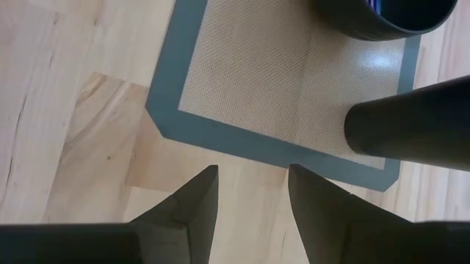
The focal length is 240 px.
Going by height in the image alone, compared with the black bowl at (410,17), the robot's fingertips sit lower.
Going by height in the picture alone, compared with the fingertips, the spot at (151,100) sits higher.
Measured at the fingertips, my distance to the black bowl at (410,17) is 24 centimetres.
